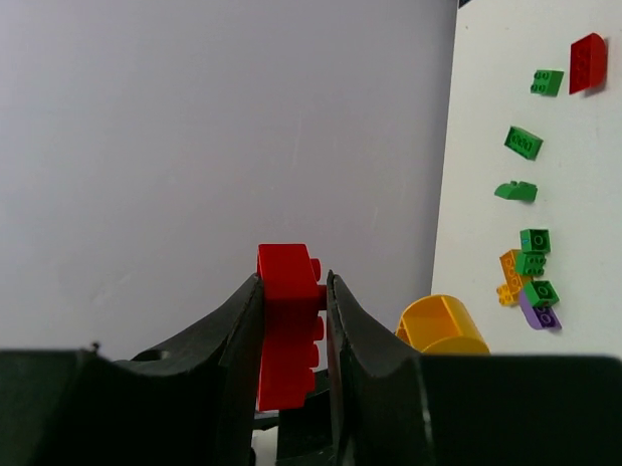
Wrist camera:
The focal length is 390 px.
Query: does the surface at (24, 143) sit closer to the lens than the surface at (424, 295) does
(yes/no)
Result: yes
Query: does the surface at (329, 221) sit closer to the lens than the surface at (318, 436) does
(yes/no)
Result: no
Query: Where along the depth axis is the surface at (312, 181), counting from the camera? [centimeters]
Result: 84
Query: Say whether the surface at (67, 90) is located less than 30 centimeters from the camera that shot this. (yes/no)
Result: no
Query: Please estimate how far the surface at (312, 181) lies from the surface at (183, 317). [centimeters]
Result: 40
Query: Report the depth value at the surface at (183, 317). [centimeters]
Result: 84
